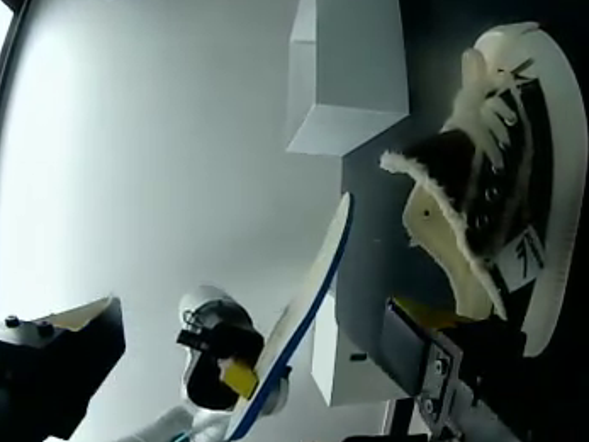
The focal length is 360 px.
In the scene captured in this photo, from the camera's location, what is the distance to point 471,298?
0.26 meters

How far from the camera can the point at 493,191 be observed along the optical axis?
195 mm

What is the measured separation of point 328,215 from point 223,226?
0.52 meters

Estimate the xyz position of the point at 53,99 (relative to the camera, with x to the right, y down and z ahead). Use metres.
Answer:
(-1.340, -0.652, 1.574)

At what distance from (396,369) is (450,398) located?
35 millimetres

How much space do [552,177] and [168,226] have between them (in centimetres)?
165.9

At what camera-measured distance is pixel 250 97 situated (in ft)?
5.65

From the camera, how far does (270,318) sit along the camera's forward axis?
171.8cm

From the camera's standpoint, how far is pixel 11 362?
0.06 m

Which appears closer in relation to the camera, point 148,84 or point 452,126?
point 452,126

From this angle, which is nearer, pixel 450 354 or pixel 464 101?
pixel 450 354

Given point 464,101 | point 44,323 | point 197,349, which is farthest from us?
point 197,349

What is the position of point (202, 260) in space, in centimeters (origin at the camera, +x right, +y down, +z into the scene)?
(-43.7, 19.7, 167.3)

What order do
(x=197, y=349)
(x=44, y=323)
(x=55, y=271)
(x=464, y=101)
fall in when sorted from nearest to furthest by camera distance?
(x=44, y=323) → (x=464, y=101) → (x=197, y=349) → (x=55, y=271)

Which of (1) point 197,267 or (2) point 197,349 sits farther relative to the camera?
(1) point 197,267

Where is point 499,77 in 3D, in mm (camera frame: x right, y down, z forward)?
(146, -94, 204)

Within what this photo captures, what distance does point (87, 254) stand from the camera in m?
1.59

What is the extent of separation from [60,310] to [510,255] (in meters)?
1.99

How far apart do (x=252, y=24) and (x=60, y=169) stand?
1315 mm

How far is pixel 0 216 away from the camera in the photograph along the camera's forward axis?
151.2 centimetres

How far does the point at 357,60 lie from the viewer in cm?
47.1

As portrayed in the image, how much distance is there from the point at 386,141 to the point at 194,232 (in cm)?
127.7

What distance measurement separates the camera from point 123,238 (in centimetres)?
161.8
